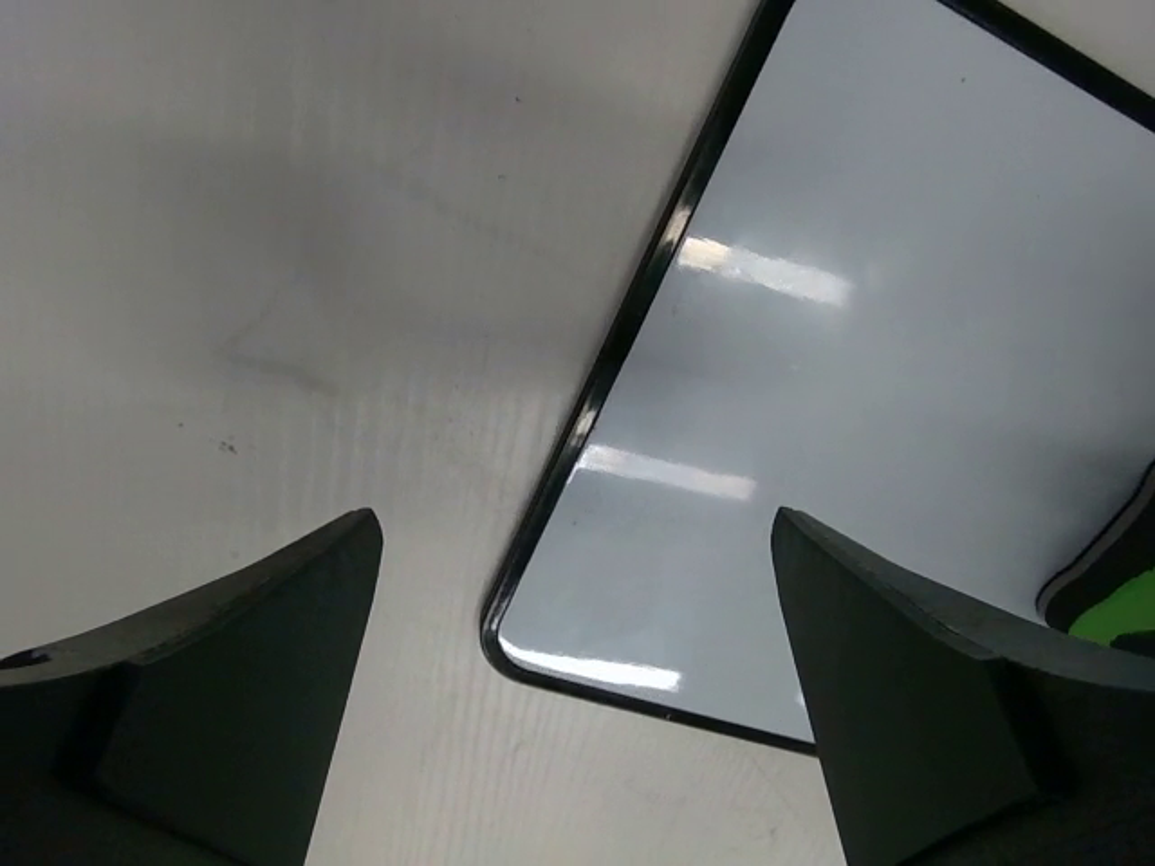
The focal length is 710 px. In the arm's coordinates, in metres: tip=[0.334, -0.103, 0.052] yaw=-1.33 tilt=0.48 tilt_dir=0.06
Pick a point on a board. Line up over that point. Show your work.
Board: at (867, 363)
Where the gripper would land: (560, 442)
Offset right in the picture ≈ 0.081 m
Offset up in the picture ≈ 0.019 m
Picture right, in the arm's axes = (cos(yaw), sin(yaw)) = (cos(-1.33), sin(-1.33)) = (0.238, -0.971)
Picture up, in the arm's axes = (-sin(yaw), cos(yaw)) = (0.971, 0.238)
Move = offset right × picture right + offset up × picture up = 0.081 × (0.238, -0.971) + 0.019 × (0.971, 0.238) = (0.038, -0.074) m
Target = tip + move = (0.334, -0.103) + (0.038, -0.074) = (0.372, -0.177) m
Length of the move = √(0.038² + (-0.074)²) = 0.083 m
Lined up to begin with (within 0.02 m)? 0.083 ≥ 0.02, so no
